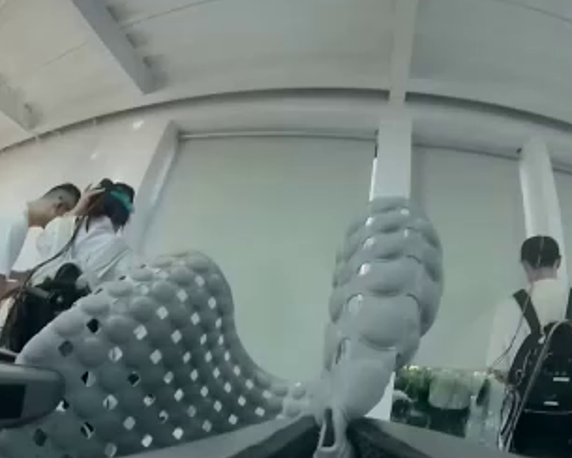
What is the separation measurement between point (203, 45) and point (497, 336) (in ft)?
7.69

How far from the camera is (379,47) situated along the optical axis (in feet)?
5.11

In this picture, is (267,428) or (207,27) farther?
(207,27)

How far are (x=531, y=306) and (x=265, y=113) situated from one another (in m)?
1.89

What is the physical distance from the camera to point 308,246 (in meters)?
1.63

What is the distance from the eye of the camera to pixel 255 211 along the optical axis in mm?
1815

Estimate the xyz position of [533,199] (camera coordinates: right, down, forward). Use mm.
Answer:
(1482, -237, 1343)

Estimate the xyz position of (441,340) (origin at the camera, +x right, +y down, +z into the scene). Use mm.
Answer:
(802, 571, 1247)

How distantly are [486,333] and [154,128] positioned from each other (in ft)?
8.72

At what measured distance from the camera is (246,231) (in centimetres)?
176.9

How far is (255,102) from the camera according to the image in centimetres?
196.7

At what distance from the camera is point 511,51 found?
4.128 ft

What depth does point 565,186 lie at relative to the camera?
4.582 feet

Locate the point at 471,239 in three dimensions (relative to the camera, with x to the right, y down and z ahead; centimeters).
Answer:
(106.3, 3.1, 142.0)

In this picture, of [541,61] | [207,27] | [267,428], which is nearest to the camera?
[267,428]

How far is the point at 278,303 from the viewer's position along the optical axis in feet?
5.04

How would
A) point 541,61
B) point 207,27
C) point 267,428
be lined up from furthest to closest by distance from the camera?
1. point 207,27
2. point 541,61
3. point 267,428

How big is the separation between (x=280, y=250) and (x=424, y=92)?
1313mm

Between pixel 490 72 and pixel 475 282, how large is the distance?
132.1 cm

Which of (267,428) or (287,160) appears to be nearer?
(267,428)

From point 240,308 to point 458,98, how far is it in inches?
72.21

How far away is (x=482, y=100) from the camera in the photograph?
144.5 centimetres

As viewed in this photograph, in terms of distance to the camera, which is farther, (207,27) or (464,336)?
(207,27)
